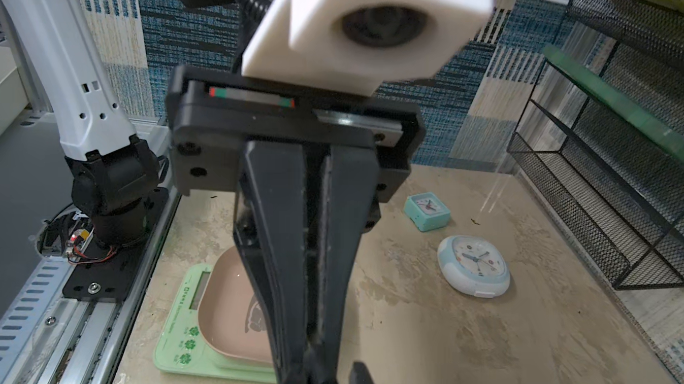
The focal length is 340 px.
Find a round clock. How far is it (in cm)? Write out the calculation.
Location: (471, 263)
Edge pixels: (440, 266), (507, 266)
Size in pixels = 507 - 440 = 67 px
Physical size ≈ 10.6 cm
Depth = focal length * physical size / size in pixels = 340 * 10.6 / 67 = 53.8 cm
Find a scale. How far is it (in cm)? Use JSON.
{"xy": [184, 353], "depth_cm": 37.2}
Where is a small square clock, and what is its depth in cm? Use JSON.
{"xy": [427, 212], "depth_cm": 60.6}
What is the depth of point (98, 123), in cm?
37.0
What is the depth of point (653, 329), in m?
0.530
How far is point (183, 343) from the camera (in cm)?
37.9
